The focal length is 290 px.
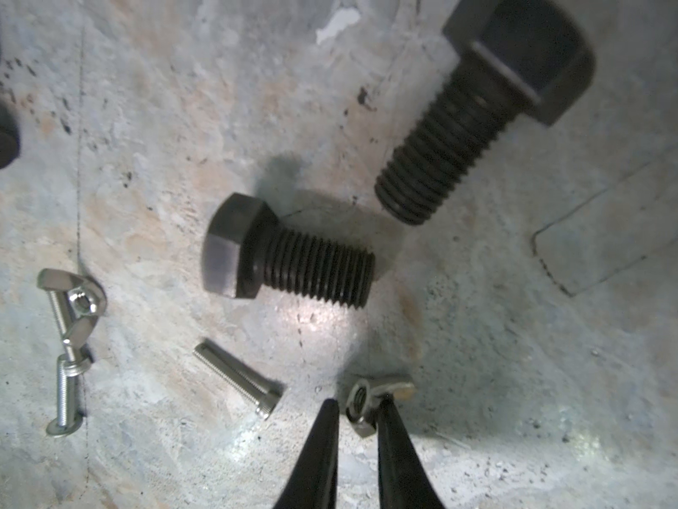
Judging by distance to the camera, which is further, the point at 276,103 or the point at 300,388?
the point at 300,388

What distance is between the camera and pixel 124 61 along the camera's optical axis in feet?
0.28

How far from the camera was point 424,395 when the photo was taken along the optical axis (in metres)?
0.09

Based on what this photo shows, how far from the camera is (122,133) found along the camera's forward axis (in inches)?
3.66

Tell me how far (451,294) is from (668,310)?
2.03 inches

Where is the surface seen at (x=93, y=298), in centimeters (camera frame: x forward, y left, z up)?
(11.1, 9.3, -1.5)

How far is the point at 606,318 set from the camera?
2.85 inches

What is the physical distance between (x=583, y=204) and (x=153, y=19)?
122 mm

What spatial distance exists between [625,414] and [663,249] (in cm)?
4.5

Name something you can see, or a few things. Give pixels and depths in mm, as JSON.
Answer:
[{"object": "silver wing nut", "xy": [367, 399], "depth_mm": 94}]

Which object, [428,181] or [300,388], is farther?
[300,388]

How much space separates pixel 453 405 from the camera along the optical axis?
9.1 cm

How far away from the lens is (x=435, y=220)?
3.01 inches

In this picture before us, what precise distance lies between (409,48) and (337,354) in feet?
0.28

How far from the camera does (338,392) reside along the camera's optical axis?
101 mm

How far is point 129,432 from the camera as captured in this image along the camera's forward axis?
13.7cm

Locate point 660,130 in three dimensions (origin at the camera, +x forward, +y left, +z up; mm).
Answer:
(59, -70, 25)
